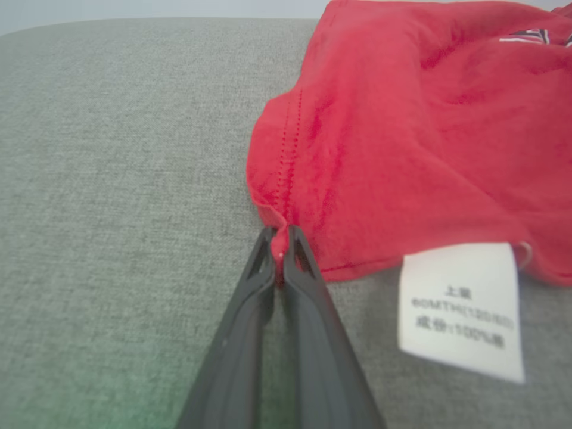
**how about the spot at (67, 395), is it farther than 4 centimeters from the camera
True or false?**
True.

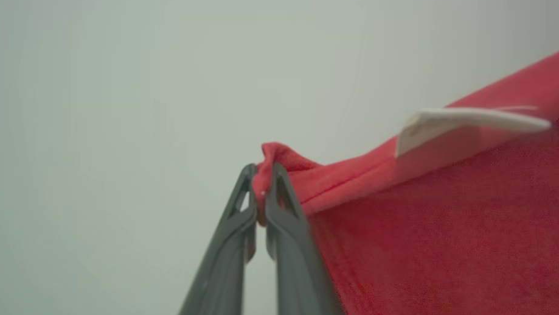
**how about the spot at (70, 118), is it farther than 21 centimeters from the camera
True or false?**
True.

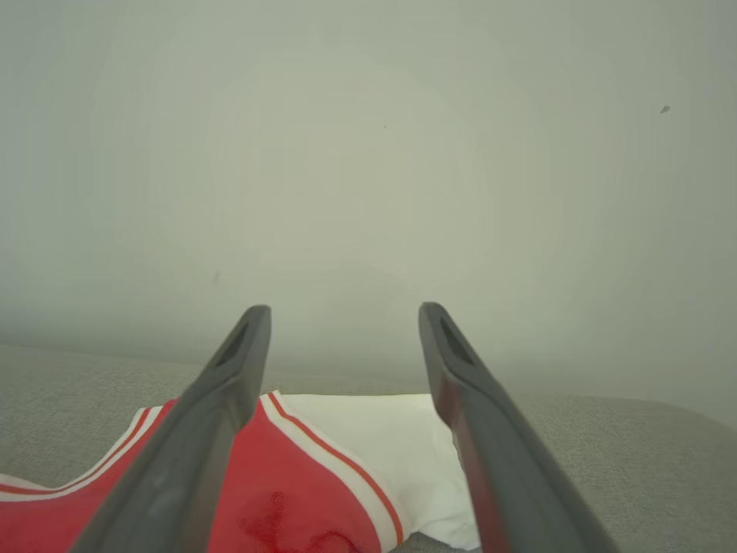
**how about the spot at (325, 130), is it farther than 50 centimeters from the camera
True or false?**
False.

